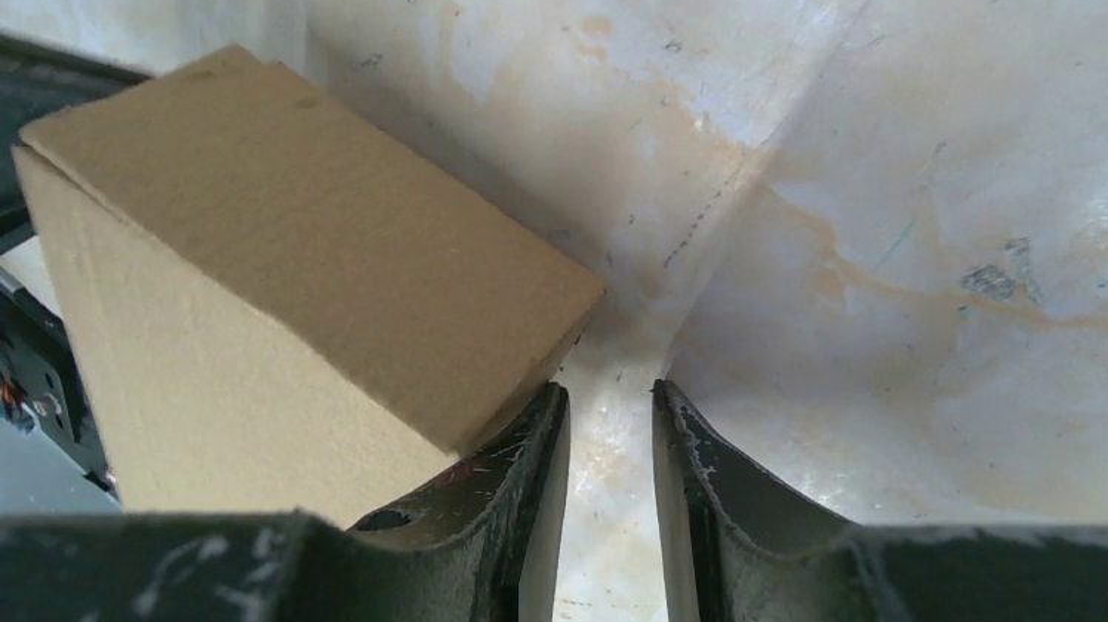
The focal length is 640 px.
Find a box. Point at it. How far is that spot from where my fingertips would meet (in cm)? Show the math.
Where the fingertips would meet: at (611, 393), depth ≈ 14.9 cm
Box: at (325, 316), depth ≈ 10.8 cm
Ahead = object depth - fingertip depth = 10.8 - 14.9 = -4.1 cm
Right of the fingertips ≈ -4.7 cm
Down from the fingertips ≈ -1.9 cm
Total distance = sqrt(ahead^2 + right^2 + down^2) = sqrt((-4.1)^2 + (-4.7)^2 + (-1.9)^2) = 6.5 cm
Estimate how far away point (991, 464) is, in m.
0.120
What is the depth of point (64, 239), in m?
0.118
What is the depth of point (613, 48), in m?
0.120
